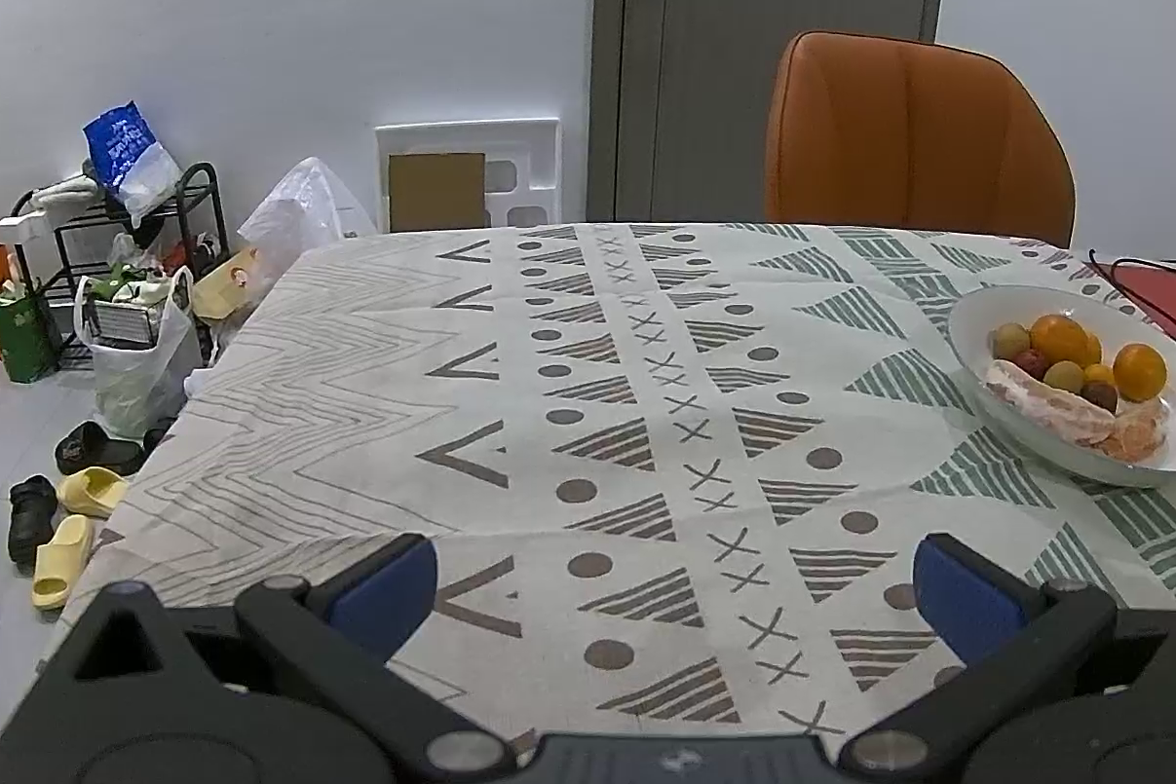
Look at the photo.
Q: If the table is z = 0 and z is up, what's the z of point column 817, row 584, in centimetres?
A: It's 0.0 centimeters up.
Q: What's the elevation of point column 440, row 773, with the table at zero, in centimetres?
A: Its height is 16.4 centimeters.
